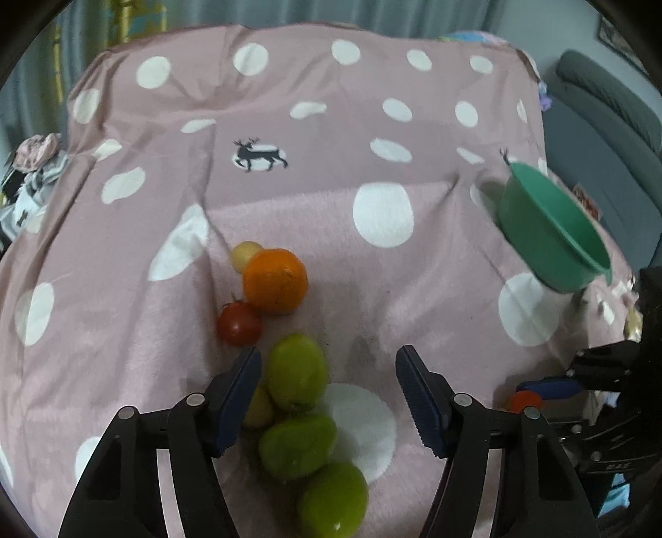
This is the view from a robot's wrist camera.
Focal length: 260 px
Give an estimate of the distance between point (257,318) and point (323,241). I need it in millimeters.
About 93 mm
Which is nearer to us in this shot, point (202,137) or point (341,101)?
Point (202,137)
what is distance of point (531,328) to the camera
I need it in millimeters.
About 175 mm
